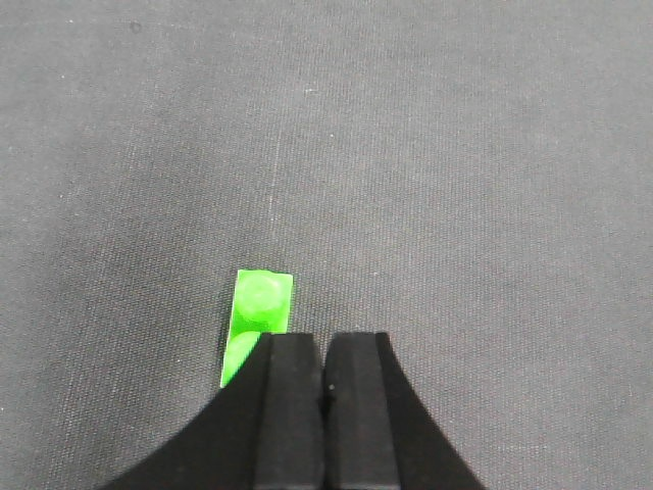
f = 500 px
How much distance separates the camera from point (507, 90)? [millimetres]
Seen from the camera, point (507, 90) lies at a depth of 355 mm.
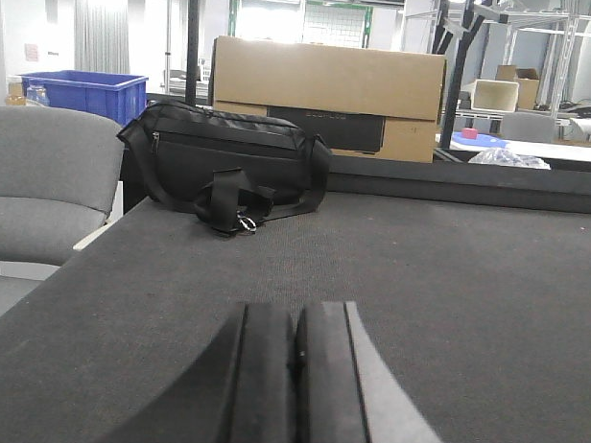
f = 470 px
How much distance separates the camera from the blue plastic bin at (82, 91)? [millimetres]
Seen from the camera, the blue plastic bin at (82, 91) lies at a depth of 1437 mm.
